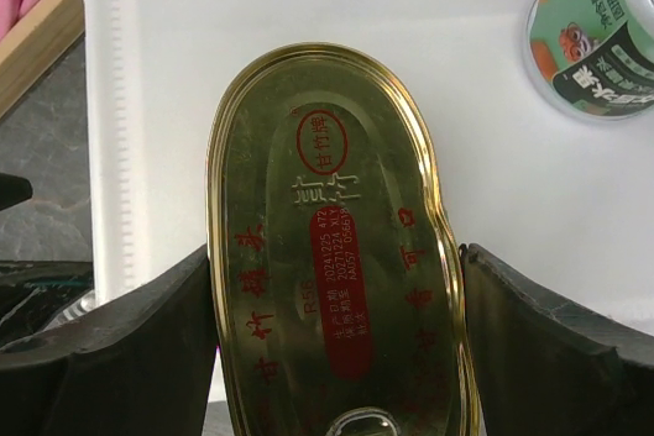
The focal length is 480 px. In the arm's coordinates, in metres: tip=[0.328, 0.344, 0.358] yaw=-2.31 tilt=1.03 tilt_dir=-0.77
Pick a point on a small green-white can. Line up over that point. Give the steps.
Small green-white can: at (634, 19)
Going straight down, the gripper lands at: (343, 261)
Offset right in the picture ≈ 0.082 m
Offset up in the picture ≈ 0.068 m
Picture right, in the arm's axes = (cos(yaw), sin(yaw)) = (cos(-2.31), sin(-2.31)) = (-0.674, -0.739)
Picture up, in the arm's axes = (-sin(yaw), cos(yaw)) = (0.739, -0.674)
Move = offset right × picture right + offset up × picture up = 0.082 × (-0.674, -0.739) + 0.068 × (0.739, -0.674) = (-0.005, -0.106) m
New position = tip + move = (0.328, 0.344) + (-0.005, -0.106) = (0.323, 0.238) m
Distance to move = √((-0.005)² + (-0.106)²) = 0.106 m
Lined up before the move (within 0.02 m)? 0.106 ≥ 0.02, so no
